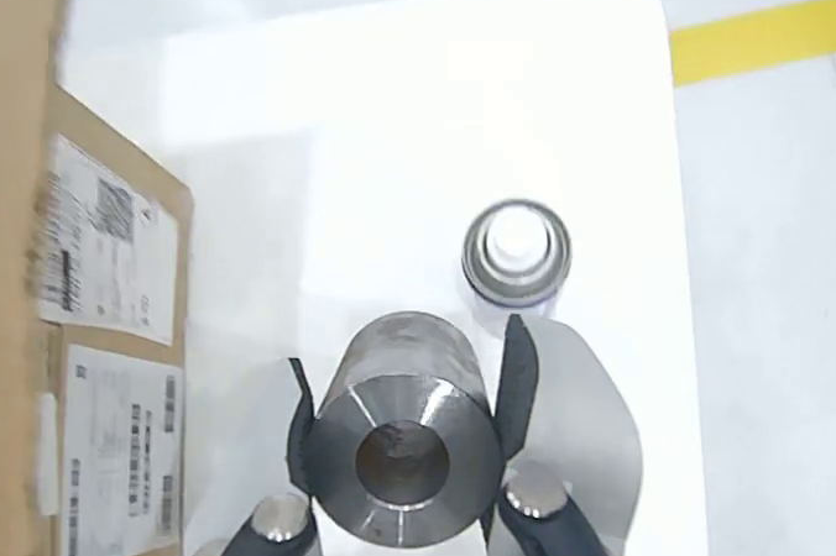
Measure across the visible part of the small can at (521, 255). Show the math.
Actual size ≈ 4.3 cm
Endpoints: (463, 255), (570, 255)
Apparent size = 570 - 463 = 107 px
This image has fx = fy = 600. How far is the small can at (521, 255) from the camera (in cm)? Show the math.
Distance = focal length * actual size / apparent size = 600 * 4.3 / 107 = 24.1 cm
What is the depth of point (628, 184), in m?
0.329
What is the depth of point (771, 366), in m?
0.822
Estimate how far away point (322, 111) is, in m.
0.363
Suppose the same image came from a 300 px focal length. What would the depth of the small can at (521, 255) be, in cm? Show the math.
Distance = focal length * actual size / apparent size = 300 * 4.3 / 107 = 12.1 cm
